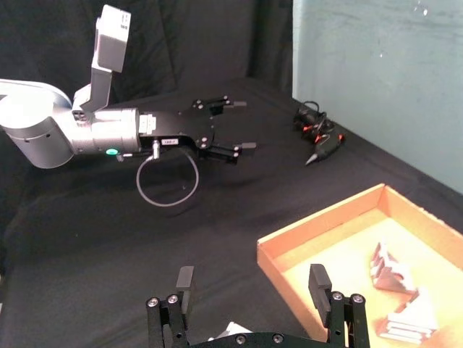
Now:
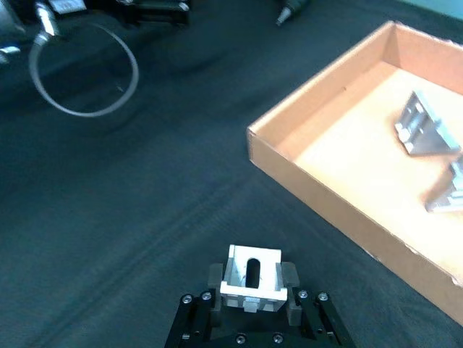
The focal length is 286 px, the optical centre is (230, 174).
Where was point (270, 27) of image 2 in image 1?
[300, 164]
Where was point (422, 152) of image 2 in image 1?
[383, 288]
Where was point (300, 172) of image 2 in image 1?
[284, 279]
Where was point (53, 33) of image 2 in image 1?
[156, 157]
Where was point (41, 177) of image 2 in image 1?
[117, 237]
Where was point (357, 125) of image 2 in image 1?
[342, 254]
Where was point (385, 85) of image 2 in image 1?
[373, 228]
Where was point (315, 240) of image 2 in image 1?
[287, 333]
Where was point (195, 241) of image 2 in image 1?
[203, 310]
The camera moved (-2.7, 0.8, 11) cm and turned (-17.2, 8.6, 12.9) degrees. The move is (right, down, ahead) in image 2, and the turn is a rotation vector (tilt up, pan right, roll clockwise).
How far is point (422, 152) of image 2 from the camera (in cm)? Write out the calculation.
Match in image 1: (383, 288)
Lens distortion: small
Corrected for the turn = (383, 288) rotated by (17.2, -8.6, -12.9) degrees = (335, 165)
Parallax in x = 335 - 422 = -87 px
Pixels from centre = 335 - 230 = 105 px
Depth = (focal length * move right - pixels from centre * move ahead) / parallax = (286 * (-2.7) - 105 * 11) / (-87) = (-772.2 - 1155) / (-87) = -1927.2 / (-87) = 22.2 cm
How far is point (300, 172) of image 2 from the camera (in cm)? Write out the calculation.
Match in image 1: (284, 279)
Lens distortion: small
Corrected for the turn = (284, 279) rotated by (17.2, -8.6, -12.9) degrees = (250, 179)
Parallax in x = 250 - 300 = -50 px
Pixels from centre = 250 - 230 = 20 px
Depth = (focal length * move right - pixels from centre * move ahead) / parallax = (286 * (-2.7) - 20 * 11) / (-50) = (-772.2 - 220) / (-50) = -992.2 / (-50) = 19.8 cm
